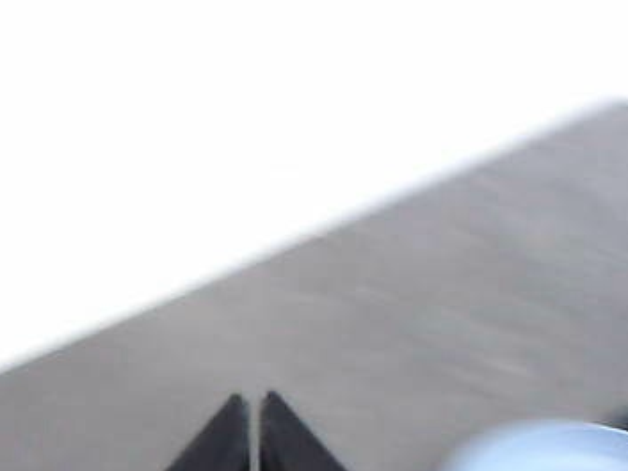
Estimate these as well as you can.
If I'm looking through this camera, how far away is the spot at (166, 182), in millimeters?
about 755 mm
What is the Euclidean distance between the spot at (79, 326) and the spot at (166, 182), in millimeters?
about 161 mm
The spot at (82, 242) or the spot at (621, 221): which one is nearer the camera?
the spot at (82, 242)
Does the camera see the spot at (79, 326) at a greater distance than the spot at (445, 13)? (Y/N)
N
